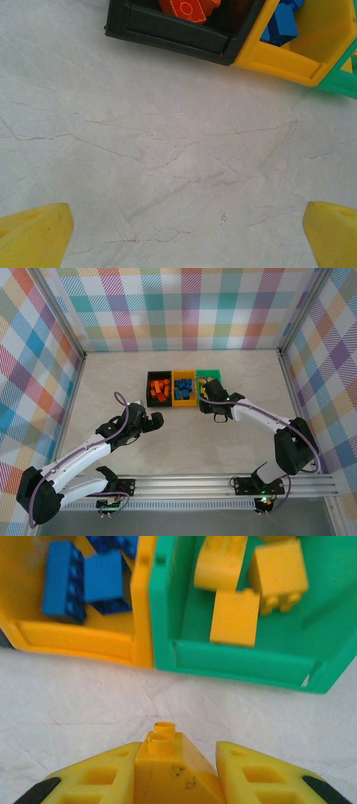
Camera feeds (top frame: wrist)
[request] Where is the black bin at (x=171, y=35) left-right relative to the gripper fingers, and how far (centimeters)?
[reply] left: 1.2 cm
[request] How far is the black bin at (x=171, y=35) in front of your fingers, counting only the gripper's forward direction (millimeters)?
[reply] 143 mm
